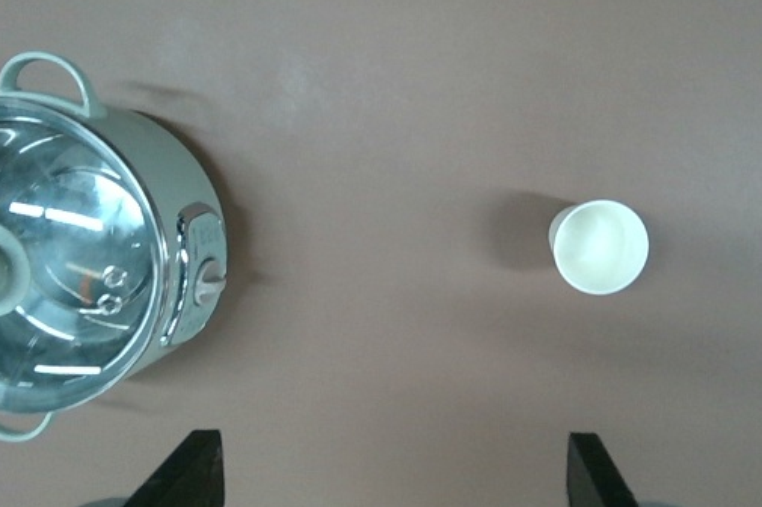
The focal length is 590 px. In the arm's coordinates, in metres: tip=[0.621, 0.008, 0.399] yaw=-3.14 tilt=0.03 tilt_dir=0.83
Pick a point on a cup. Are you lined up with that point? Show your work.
Cup: at (596, 237)
Going straight down, the gripper lands at: (430, 262)
Offset right in the picture ≈ 0.140 m
Offset up in the picture ≈ 0.029 m
Picture right, in the arm's axes = (cos(yaw), sin(yaw)) = (cos(-3.14), sin(-3.14)) = (-1.000, -0.002)
Picture up, in the arm's axes = (-sin(yaw), cos(yaw)) = (0.002, -1.000)
Move = offset right × picture right + offset up × picture up = 0.140 × (-1.000, -0.002) + 0.029 × (0.002, -1.000) = (-0.140, -0.029) m
New position = tip + move = (0.621, 0.008) + (-0.140, -0.029) = (0.481, -0.021) m
Distance to move = √((-0.140)² + (-0.029)²) = 0.143 m
Lined up (within 0.02 m)? 0.143 ≥ 0.02, so no
